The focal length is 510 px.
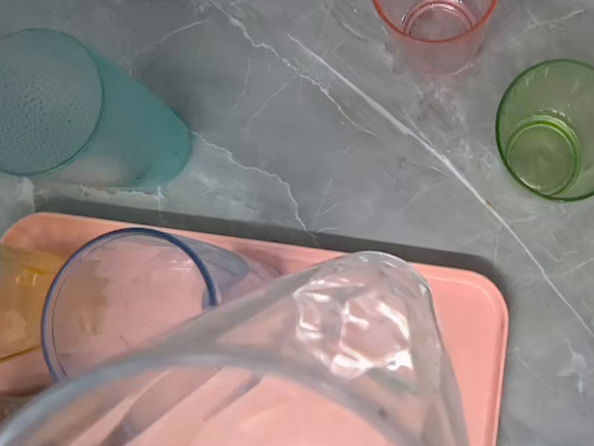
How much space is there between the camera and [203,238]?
1.395ft

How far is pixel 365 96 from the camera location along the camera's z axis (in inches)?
15.94

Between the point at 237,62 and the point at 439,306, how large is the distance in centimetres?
24.3

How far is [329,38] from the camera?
0.418 meters

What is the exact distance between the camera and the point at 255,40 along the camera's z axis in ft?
1.428

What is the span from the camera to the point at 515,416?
35.1cm

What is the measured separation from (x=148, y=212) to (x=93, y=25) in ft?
0.496

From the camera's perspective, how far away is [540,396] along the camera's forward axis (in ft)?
1.134

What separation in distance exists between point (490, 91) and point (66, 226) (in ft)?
1.105

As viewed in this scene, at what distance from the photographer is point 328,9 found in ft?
1.378

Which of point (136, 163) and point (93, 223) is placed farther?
point (93, 223)

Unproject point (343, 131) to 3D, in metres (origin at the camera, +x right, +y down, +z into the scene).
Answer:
(0.039, -0.068, 0.408)

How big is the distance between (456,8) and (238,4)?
177mm

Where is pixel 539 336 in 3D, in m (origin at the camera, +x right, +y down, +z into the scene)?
(0.179, 0.081, 0.350)

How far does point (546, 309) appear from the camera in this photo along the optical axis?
0.349 metres

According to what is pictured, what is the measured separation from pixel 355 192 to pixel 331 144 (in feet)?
0.135

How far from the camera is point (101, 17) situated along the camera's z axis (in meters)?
0.474

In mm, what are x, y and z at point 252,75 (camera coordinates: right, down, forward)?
(-30, -111, 433)

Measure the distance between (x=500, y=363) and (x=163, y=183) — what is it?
287mm
